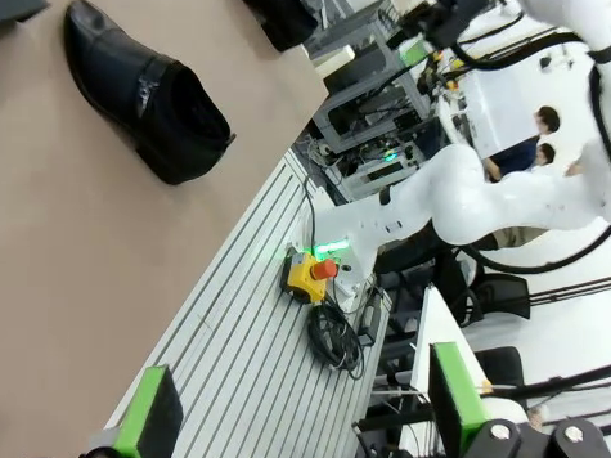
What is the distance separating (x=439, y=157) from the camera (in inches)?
36.28

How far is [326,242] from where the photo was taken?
1028 millimetres

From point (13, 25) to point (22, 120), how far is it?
12.5 centimetres

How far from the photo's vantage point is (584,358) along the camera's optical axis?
223.6cm

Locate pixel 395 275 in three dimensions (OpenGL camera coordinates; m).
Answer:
(0.610, -0.317, -3.117)

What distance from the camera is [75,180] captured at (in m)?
0.454

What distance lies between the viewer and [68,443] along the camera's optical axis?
0.359 m

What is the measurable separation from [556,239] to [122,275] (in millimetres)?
3077

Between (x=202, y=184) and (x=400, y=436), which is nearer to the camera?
(x=202, y=184)

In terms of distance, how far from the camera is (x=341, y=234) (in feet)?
3.342

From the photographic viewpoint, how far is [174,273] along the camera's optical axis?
53.7cm

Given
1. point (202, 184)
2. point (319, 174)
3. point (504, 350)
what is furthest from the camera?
point (319, 174)

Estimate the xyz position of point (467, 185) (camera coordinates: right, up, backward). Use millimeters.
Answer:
(310, 82, -857)

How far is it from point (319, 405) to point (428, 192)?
1.599ft

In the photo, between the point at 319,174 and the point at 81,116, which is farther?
the point at 319,174

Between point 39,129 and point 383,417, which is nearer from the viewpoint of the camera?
point 39,129

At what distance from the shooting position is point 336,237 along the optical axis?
1.022 metres

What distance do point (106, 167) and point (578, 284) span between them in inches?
114.98

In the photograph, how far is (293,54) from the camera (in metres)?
0.977

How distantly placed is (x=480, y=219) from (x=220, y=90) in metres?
0.529

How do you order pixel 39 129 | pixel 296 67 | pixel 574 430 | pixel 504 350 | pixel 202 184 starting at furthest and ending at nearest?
pixel 504 350 → pixel 296 67 → pixel 202 184 → pixel 39 129 → pixel 574 430

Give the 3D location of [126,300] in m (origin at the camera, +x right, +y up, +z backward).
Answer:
(-0.190, -0.076, -0.469)

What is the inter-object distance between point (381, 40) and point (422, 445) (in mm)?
2043
